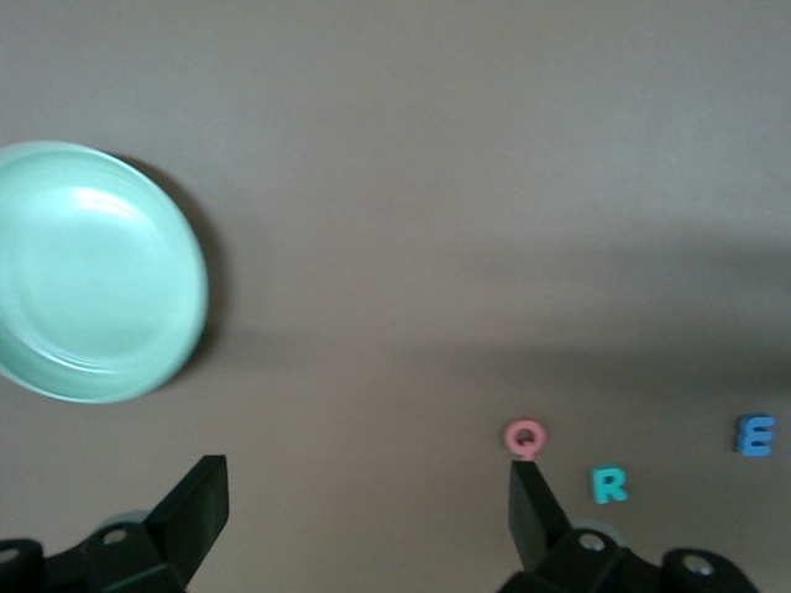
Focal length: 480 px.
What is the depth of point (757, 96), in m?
0.36
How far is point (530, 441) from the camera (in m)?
0.41
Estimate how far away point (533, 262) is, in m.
0.38
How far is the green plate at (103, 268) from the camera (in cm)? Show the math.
Actual span ≈ 19.3 cm
Opposite edges: (103, 153), (103, 402)
Span in the image = 402 − 153 = 249 px
Depth = focal length × actual span ÷ span in the image = 480 × 19.3 ÷ 249 = 37.2 cm
